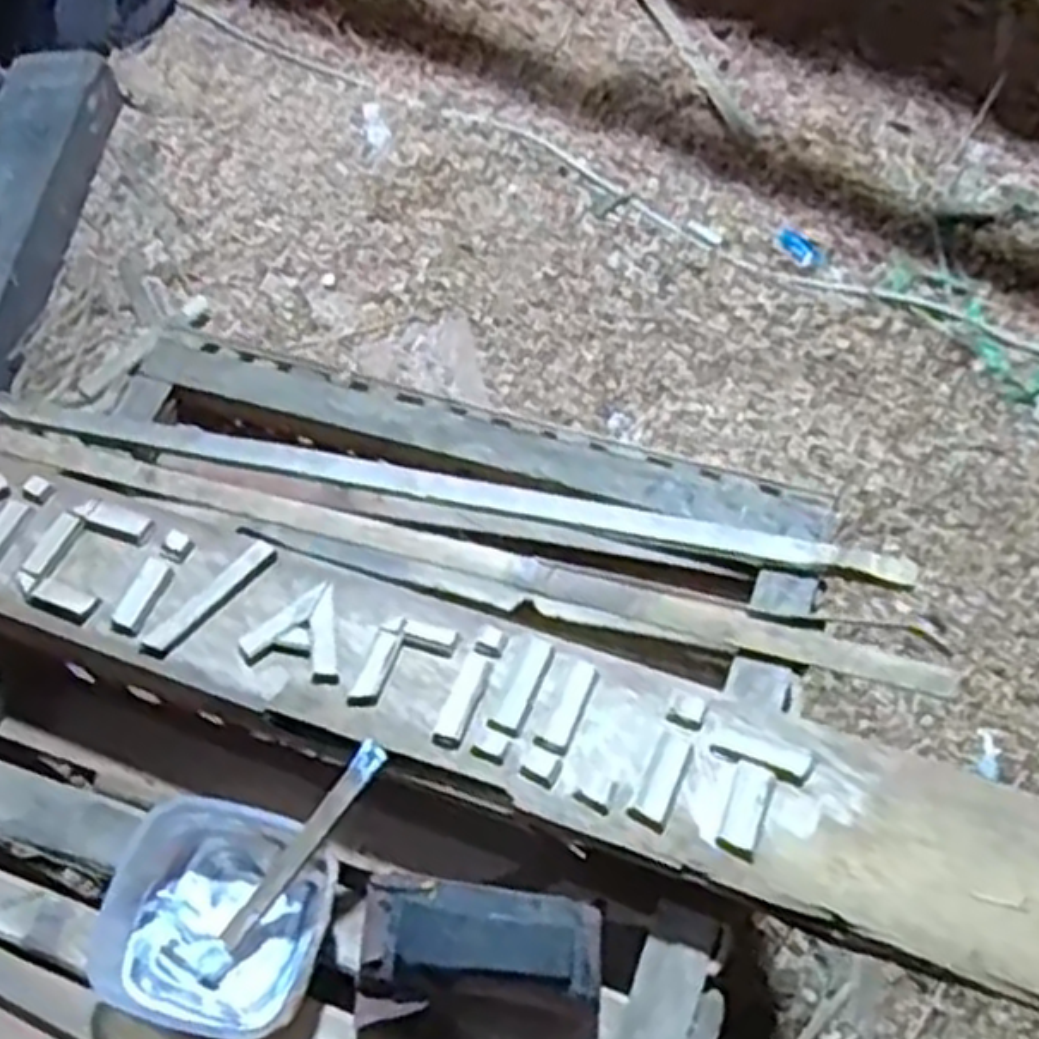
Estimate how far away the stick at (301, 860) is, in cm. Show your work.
Opposite edges: (381, 746), (226, 951)
Actual size ≈ 11.1 cm
Size in pixels = √((381 - 226)² + (951 - 746)²) = 257 px
Focal length ≈ 1110 px
Distance from the camera = focal length × actual size / size in pixels = 1110 × 11.1 / 257 = 47.9 cm
